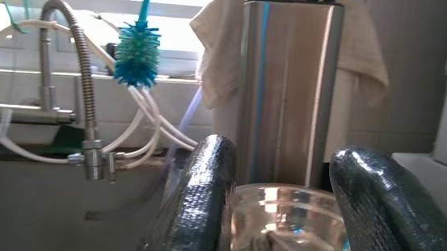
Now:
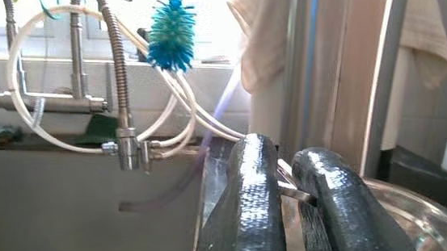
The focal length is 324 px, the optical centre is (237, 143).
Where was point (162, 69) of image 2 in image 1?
[129, 84]
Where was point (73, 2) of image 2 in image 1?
[42, 18]
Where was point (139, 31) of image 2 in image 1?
[108, 45]
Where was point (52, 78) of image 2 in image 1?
[19, 90]
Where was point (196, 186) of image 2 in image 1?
[160, 195]
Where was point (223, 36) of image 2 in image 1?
[189, 54]
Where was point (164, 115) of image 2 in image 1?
[131, 128]
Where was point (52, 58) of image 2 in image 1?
[19, 70]
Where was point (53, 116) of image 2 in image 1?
[20, 127]
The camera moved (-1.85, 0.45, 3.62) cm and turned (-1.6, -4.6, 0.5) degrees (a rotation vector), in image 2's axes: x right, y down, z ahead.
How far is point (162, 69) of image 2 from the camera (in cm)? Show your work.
In image 1: (129, 84)
Lens distortion: small
With the camera's turn undone = (129, 84) rotated by (1.6, 4.6, -0.5) degrees = (156, 77)
Parallax in y = 77 − 69 = 8 px, too small to triangulate
Depth by eye ≈ 40.8 cm
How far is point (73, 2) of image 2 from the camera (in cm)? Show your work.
In image 1: (42, 18)
Lens distortion: small
With the camera's turn undone = (42, 18) rotated by (1.6, 4.6, -0.5) degrees = (73, 15)
Parallax in y = 15 − 2 = 13 px
Pixels from centre = 15 − 143 = -128 px
Depth = (focal length × move down − pixels from centre × move ahead) ÷ parallax = (324 × 0.45 − (-128) × 3.62) ÷ 13 = (145.8 − (-463.36)) ÷ 13 = 609.16 ÷ 13 = 46.9 cm
